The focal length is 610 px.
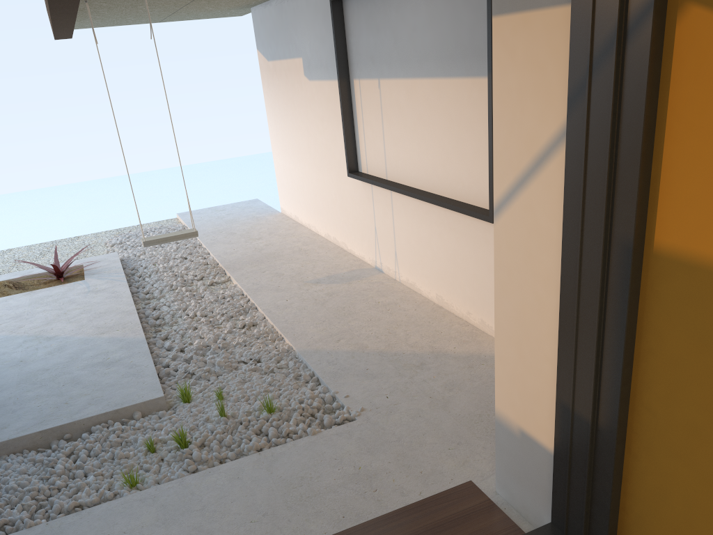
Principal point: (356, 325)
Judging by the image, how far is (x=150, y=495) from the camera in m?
2.65

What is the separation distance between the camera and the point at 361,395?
3.25m

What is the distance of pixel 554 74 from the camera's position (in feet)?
5.26

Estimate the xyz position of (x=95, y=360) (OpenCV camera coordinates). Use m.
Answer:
(-1.63, 0.22, 3.84)

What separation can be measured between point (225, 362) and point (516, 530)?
220 cm

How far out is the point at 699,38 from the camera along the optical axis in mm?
1223

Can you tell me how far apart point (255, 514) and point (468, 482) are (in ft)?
2.81

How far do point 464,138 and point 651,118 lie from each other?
218 cm

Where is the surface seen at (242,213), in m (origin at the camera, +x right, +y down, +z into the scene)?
(-1.39, -1.37, 7.50)

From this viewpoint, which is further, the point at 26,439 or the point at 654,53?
the point at 26,439

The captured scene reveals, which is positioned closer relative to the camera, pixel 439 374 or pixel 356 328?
pixel 439 374

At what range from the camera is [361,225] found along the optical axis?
204 inches

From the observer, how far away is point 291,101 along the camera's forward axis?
19.8 ft

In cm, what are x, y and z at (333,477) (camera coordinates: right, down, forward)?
(-10, 65, 264)

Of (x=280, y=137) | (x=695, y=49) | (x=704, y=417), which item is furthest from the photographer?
(x=280, y=137)

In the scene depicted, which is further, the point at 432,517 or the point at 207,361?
the point at 207,361

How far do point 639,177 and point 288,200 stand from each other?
5.82 m

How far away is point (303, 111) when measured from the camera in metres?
5.77

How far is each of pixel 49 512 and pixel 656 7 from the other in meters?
2.78

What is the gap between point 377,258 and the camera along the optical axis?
504 cm

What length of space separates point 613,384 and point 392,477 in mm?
1201

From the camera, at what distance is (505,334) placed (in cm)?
212

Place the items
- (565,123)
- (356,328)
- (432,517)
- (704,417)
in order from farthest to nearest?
1. (356,328)
2. (432,517)
3. (565,123)
4. (704,417)
